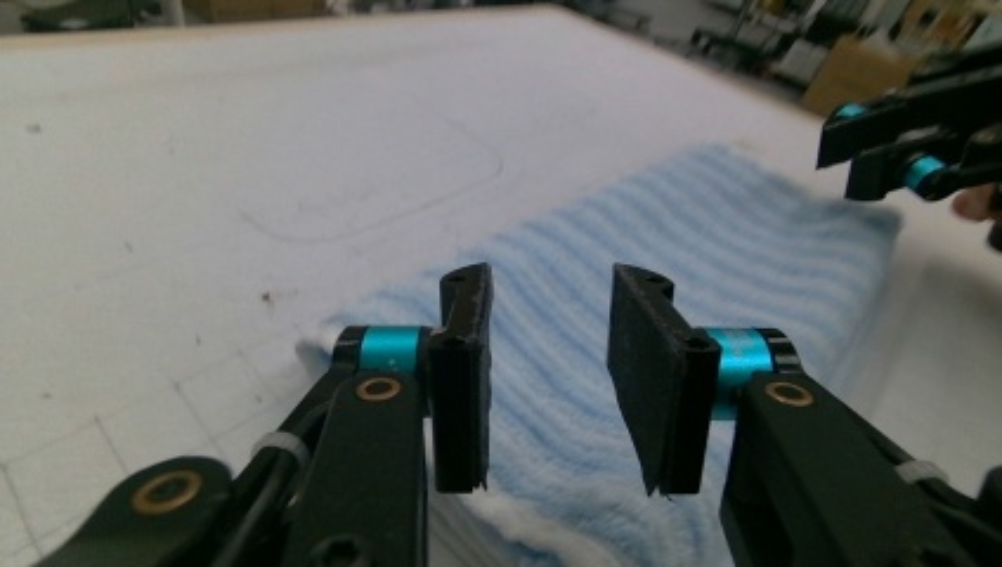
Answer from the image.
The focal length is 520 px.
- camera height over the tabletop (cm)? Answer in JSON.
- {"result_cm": 14.2}
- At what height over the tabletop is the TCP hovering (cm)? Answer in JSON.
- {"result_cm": 6.4}
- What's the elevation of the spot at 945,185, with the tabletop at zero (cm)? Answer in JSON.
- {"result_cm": 7.0}
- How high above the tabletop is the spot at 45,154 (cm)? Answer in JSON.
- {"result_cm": 0.0}
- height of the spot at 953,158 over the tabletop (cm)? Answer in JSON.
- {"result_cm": 7.5}
